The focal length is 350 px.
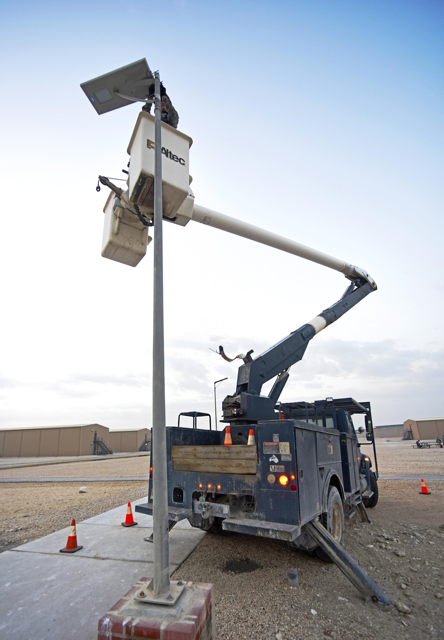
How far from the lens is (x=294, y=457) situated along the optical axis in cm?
412

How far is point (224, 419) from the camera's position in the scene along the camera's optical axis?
6500mm

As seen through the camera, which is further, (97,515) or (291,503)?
(97,515)

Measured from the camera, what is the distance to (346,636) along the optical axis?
3.20 m

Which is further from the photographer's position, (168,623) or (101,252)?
(101,252)

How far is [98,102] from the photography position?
3.92m

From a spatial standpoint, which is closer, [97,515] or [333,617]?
[333,617]

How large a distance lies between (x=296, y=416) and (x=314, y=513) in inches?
128

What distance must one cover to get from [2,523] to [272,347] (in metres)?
7.43

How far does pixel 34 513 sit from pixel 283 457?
8.13 m

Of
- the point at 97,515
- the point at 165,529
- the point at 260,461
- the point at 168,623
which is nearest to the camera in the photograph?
the point at 168,623

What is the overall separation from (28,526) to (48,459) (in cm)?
3466

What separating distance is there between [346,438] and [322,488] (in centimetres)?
221

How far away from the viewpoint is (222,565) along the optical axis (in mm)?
4852

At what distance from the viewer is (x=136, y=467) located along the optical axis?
22.6 meters

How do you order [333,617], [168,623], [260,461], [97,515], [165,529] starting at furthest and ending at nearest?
[97,515] > [260,461] > [333,617] > [165,529] > [168,623]

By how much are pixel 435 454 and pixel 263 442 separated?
1054 inches

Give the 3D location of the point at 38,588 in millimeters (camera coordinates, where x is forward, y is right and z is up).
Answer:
(4207, -2217, -3246)

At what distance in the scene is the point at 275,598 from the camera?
3859 mm

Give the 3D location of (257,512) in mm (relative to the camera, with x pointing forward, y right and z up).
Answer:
(4262, 430, -2357)

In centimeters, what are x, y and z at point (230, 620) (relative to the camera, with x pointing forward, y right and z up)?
(346, 9, -298)

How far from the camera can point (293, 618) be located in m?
3.48

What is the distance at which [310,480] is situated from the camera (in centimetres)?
443
